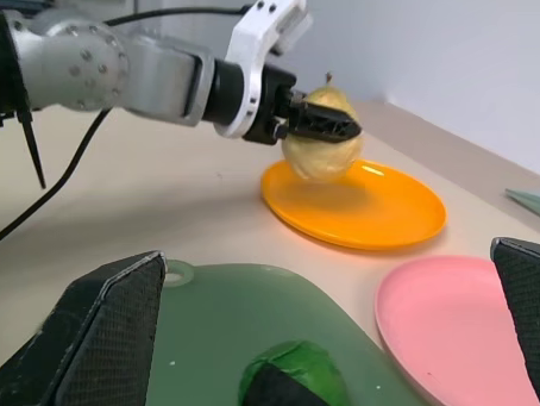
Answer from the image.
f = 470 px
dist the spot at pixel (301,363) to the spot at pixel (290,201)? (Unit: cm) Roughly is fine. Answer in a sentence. My estimate is 28 cm.
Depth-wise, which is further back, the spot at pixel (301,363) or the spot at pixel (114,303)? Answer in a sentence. The spot at pixel (301,363) is more distant.
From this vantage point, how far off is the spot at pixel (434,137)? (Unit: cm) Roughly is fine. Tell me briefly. 78 cm, roughly.
